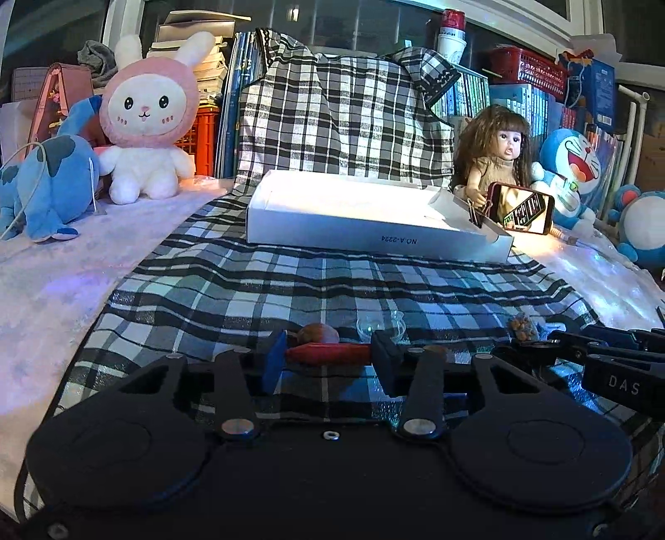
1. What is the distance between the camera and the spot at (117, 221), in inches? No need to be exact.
13 inches.
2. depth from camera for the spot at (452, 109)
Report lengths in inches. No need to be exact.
24 inches.
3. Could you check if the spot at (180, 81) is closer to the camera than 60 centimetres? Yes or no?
Yes.
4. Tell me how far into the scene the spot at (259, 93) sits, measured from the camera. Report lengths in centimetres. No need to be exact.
47 centimetres.
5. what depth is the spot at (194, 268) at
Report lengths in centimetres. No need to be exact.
23 centimetres.
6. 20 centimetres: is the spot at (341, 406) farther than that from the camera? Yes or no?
No.
